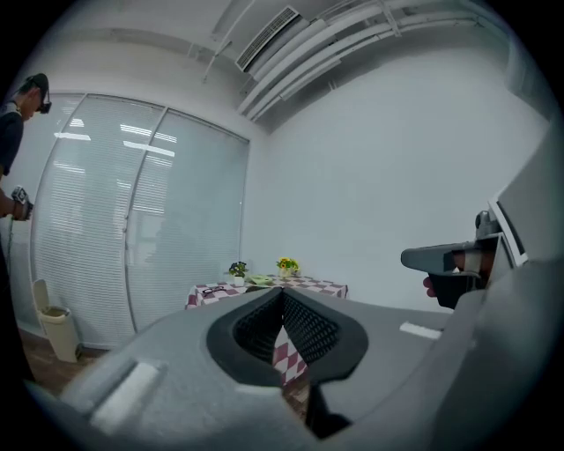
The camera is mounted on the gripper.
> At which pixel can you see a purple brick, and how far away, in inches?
I don't see any purple brick in this image.
> Any small green plant in view? Answer yes or no.
yes
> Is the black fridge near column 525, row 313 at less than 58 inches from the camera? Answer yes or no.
I can't answer that: there isn't a black fridge in the photo.
